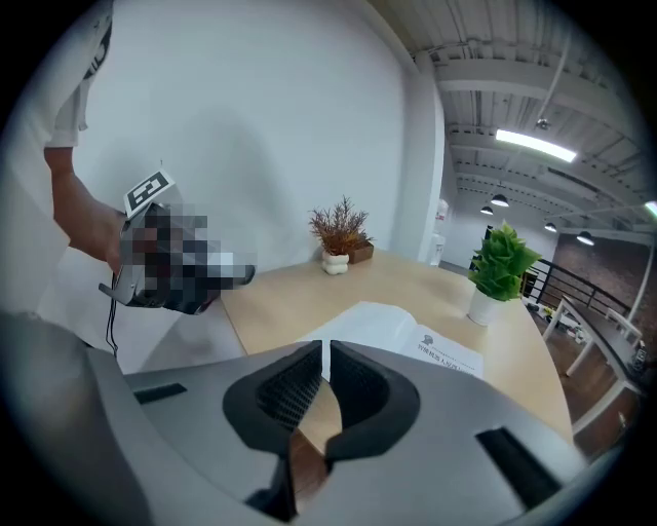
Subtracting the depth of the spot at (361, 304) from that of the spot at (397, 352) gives -18 centimeters.
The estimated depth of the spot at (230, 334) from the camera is 29 centimeters.
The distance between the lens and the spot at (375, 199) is 101 centimeters.
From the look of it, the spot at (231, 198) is 43 centimeters from the camera.
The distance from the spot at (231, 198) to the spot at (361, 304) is 52 centimeters.
